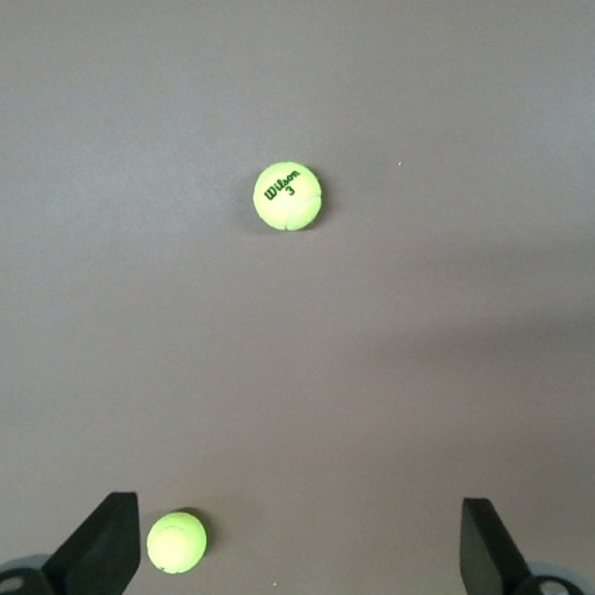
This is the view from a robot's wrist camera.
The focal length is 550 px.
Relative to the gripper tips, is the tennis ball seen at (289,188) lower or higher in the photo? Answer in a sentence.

In the photo, the tennis ball seen at (289,188) appears higher than the gripper tips.

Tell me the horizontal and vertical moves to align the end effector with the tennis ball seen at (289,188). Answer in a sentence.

Go 35 mm to the left and 158 mm up.

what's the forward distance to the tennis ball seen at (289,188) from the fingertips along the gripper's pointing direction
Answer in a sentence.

I'd say 384 mm.

